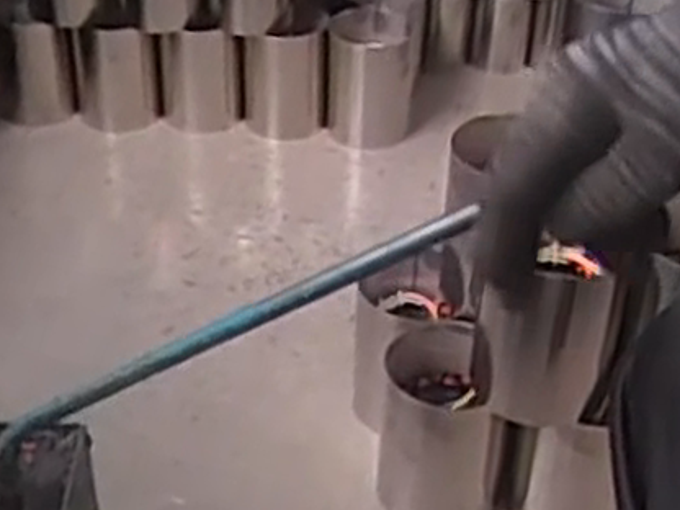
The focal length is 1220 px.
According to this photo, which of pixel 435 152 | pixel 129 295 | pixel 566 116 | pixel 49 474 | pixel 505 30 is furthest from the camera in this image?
pixel 505 30

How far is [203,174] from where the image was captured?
1.647m

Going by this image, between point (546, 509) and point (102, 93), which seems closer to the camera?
point (546, 509)

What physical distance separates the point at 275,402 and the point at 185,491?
0.455ft

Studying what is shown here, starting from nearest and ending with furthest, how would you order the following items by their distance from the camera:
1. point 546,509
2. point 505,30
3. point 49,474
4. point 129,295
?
point 49,474
point 546,509
point 129,295
point 505,30

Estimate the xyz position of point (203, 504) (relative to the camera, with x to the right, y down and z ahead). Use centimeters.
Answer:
(-13.0, 23.7, 115.2)

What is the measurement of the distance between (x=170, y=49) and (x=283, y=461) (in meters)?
0.712

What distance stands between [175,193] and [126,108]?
221mm

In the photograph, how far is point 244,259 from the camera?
58.81 inches

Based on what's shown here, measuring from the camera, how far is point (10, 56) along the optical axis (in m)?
1.693

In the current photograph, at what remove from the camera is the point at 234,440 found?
121.5 cm

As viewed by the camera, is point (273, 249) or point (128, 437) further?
point (273, 249)

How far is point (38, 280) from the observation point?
1.439m

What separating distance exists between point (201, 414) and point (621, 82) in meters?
0.832

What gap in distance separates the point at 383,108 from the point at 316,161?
131 mm

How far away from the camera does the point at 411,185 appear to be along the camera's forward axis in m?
1.629

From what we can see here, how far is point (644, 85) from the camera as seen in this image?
0.467 meters

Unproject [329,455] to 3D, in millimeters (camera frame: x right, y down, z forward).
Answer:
(-11, 199, 1213)

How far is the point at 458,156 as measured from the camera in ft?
3.545

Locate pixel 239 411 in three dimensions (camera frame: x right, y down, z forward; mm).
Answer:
(-102, 159, 1237)

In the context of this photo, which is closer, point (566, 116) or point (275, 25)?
point (566, 116)

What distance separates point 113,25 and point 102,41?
2.8 centimetres

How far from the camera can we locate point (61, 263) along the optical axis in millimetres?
1477
